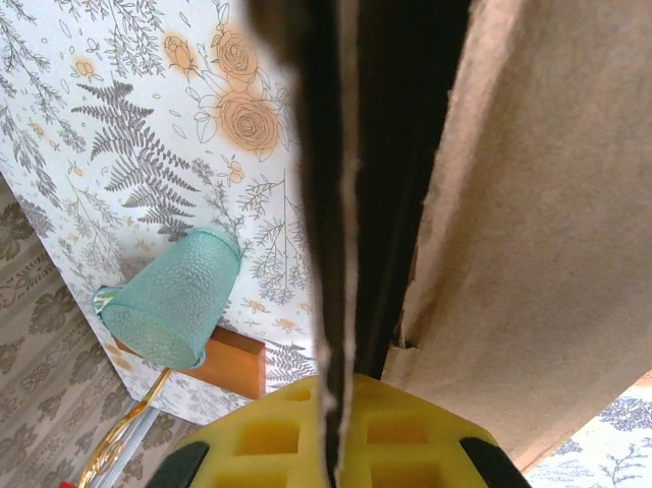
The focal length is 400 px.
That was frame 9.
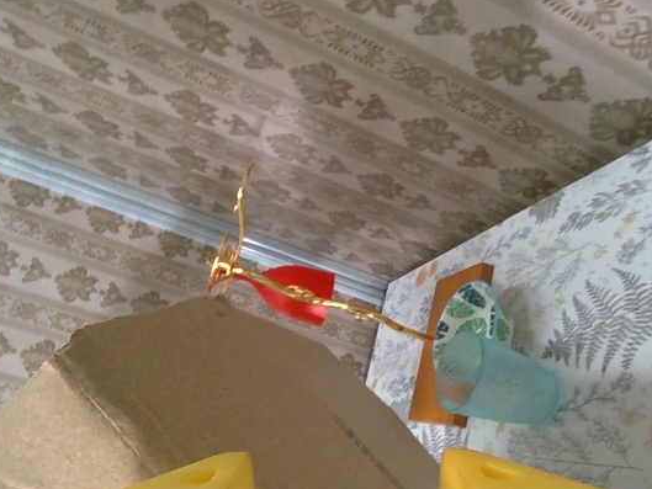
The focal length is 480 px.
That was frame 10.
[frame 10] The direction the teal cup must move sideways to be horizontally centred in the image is left.
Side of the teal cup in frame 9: left.
